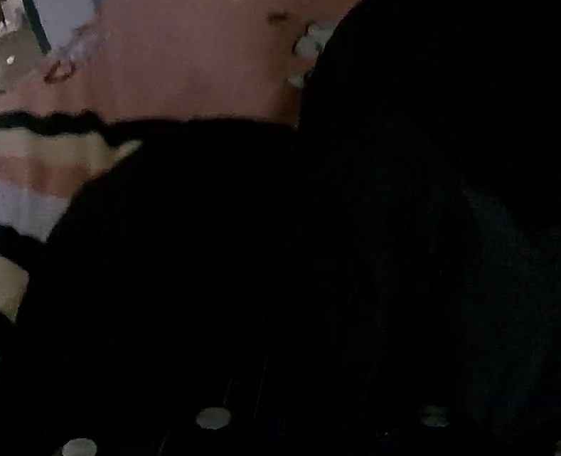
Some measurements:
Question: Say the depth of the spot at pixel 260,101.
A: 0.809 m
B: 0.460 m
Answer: B: 0.460 m

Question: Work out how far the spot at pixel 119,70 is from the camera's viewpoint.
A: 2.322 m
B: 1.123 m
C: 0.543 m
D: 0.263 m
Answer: C: 0.543 m

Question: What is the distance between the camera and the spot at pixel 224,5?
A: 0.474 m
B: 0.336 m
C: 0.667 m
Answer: C: 0.667 m

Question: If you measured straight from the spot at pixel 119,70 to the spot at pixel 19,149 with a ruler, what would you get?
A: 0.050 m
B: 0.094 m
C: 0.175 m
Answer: C: 0.175 m

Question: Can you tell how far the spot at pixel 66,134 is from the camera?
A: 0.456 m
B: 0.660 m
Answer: A: 0.456 m

